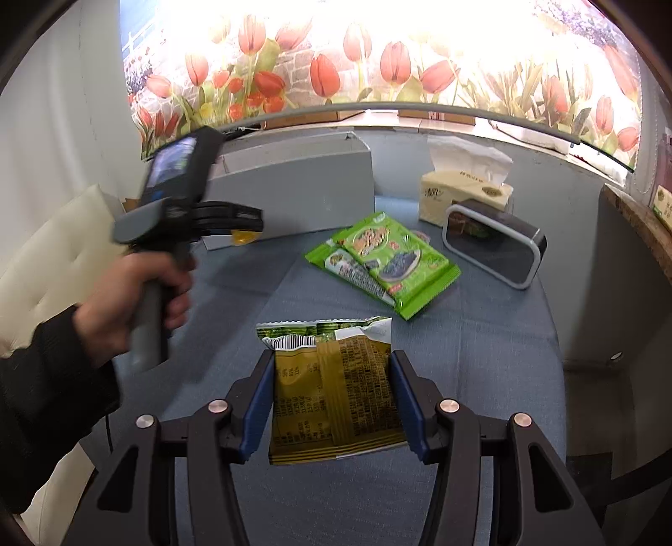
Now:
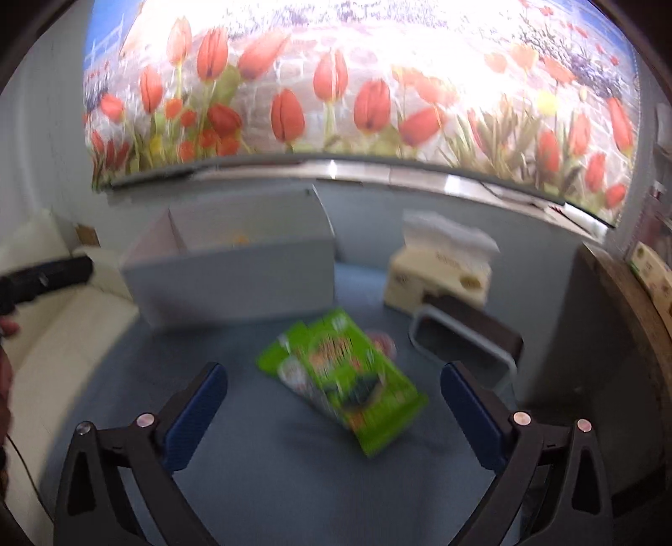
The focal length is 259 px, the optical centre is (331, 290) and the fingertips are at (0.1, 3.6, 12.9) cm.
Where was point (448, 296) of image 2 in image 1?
[472, 200]
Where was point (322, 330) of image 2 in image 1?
[364, 226]
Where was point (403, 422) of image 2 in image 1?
[437, 286]
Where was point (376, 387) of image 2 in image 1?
[412, 261]
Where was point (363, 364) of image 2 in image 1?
[400, 244]
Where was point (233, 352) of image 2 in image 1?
[286, 253]
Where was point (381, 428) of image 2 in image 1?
[417, 291]
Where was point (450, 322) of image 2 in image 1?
[473, 214]
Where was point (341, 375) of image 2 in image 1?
[381, 254]
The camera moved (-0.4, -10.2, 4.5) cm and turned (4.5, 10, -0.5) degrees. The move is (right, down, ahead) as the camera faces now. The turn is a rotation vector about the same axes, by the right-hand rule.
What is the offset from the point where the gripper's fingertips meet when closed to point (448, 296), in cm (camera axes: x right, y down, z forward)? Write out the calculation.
Match in image 1: (472, 200)
Lens distortion: too large to triangulate
Depth ~ 28.9 cm
Right of the camera ~ 14.1 cm
Down from the camera ~ 0.8 cm
Offset = (right, down, depth) - fingertips = (14.1, 0.8, 28.9) - (0.1, 3.6, 12.9) = (14.0, -2.8, 16.0) cm
If I closed now, would that point be between the fingertips? no
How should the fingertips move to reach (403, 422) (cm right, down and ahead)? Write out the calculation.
Match in image 1: (437, 286)
Lens distortion: too large to triangulate
Depth ~ 20.6 cm
Right of the camera ~ 6.5 cm
Down from the camera ~ 12.0 cm
Offset = (right, down, depth) - fingertips = (6.5, 12.0, 20.6) - (0.1, 3.6, 12.9) = (6.4, 8.4, 7.7) cm
If I closed now, would that point be between the fingertips? no
